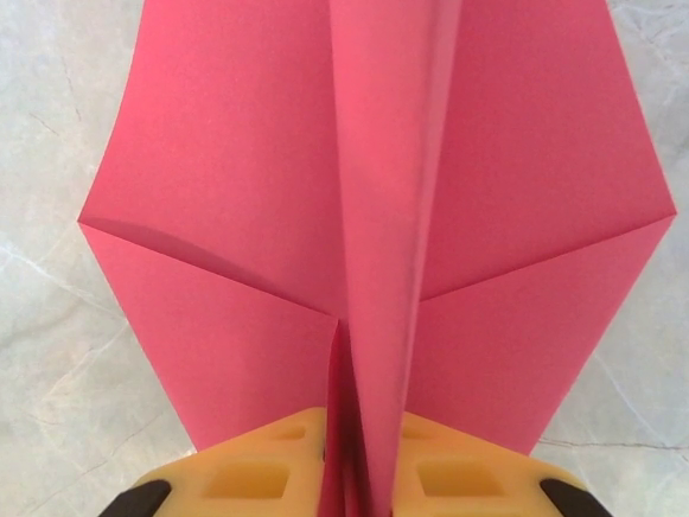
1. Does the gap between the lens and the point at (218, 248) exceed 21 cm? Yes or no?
No
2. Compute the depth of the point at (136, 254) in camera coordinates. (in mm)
90 mm
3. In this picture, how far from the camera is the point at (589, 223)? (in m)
0.083 m
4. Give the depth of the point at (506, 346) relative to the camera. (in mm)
87 mm
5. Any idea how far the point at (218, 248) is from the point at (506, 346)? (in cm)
5.7 cm
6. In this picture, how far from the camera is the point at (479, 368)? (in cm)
8.8 cm
